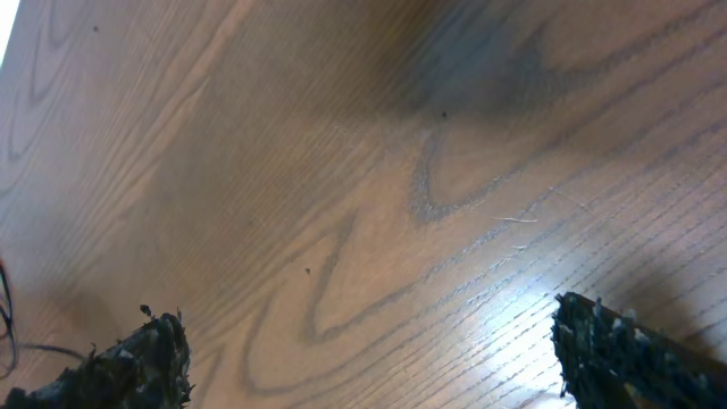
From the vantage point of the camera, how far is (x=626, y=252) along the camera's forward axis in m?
0.189

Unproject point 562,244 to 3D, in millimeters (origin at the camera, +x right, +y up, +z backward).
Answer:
(112, -23, -202)

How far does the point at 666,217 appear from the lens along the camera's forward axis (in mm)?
179

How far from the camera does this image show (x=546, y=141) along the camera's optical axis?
20.1 cm

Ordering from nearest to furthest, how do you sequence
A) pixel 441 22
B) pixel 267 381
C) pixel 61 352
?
1. pixel 441 22
2. pixel 267 381
3. pixel 61 352

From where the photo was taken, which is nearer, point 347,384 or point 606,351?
point 606,351

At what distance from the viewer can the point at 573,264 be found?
0.658 ft

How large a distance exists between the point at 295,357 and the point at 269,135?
18.2 cm

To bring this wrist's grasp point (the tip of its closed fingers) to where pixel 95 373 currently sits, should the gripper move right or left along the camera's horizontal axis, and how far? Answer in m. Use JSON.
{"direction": "left", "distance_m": 0.047}

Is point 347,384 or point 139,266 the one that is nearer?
point 347,384

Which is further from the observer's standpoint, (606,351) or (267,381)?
(267,381)

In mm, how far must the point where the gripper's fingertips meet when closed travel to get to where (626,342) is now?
57

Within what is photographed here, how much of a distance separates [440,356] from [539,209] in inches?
4.51

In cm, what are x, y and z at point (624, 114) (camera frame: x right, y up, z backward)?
(13.3, 4.5, -18.3)

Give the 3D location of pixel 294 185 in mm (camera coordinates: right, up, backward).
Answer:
(-51, 13, -287)

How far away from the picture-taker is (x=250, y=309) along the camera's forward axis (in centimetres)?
32.3

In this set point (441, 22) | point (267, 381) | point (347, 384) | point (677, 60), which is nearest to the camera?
point (677, 60)

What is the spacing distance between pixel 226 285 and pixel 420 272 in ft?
0.616

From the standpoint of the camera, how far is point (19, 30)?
1.580 ft

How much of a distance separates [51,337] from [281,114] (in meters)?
0.517

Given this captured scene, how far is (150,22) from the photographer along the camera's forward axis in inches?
13.94

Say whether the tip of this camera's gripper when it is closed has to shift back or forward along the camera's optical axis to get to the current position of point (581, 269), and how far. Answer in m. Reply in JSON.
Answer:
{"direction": "forward", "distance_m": 0.104}

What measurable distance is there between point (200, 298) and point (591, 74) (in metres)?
0.356

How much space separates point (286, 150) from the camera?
287mm

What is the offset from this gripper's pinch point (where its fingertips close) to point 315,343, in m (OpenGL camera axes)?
(-0.035, -0.077, -0.197)

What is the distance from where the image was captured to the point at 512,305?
0.218 meters
